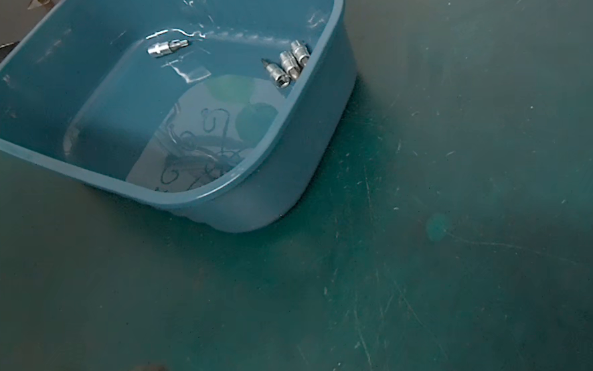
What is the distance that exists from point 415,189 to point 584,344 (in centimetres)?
10.9

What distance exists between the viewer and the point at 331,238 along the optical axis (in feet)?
0.860

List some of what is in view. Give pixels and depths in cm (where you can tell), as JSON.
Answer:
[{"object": "shallow blue plastic storage box", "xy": [320, 146], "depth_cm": 27.6}, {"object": "small group", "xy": [288, 63]}]

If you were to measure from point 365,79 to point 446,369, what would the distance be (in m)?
0.181

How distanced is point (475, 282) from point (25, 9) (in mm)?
509

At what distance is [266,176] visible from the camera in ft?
0.797

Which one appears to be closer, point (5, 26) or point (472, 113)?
point (472, 113)

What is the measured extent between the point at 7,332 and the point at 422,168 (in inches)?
10.70

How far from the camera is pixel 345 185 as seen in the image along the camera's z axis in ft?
0.900

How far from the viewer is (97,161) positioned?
363 millimetres

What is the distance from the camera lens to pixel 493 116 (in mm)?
257

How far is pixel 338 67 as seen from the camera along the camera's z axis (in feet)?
0.874

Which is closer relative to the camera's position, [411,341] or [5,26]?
[411,341]

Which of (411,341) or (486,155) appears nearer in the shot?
(411,341)

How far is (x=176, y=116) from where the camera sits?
35.7cm

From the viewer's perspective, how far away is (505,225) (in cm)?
22.5

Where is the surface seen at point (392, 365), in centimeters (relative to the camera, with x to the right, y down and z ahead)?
(4.7, 7.9, 21.8)

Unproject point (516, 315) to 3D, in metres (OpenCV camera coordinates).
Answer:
(0.105, 0.057, 0.205)
